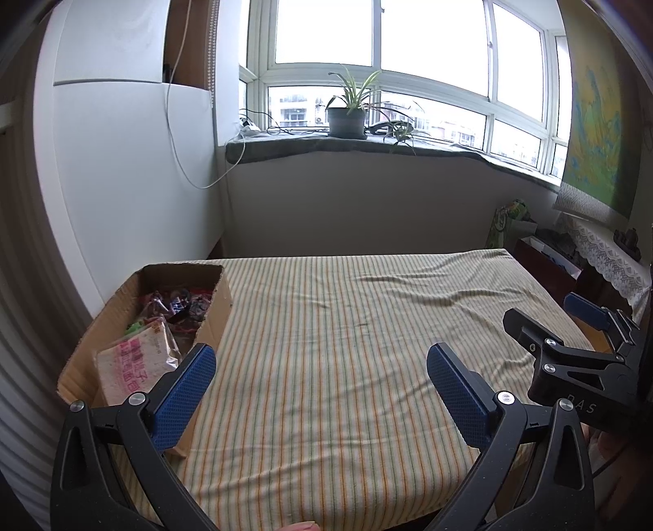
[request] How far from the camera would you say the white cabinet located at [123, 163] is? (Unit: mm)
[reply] I'd estimate 299mm.
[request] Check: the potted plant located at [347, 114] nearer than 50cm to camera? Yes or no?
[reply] No.
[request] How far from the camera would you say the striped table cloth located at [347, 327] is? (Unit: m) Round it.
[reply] I'd say 0.33m.
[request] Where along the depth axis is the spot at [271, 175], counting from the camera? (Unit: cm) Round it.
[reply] Its depth is about 78cm.
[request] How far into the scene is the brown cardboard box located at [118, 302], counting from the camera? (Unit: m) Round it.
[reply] Approximately 0.28m.
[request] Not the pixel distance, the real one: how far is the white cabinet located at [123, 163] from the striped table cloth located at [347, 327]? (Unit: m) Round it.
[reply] 0.46m or so.
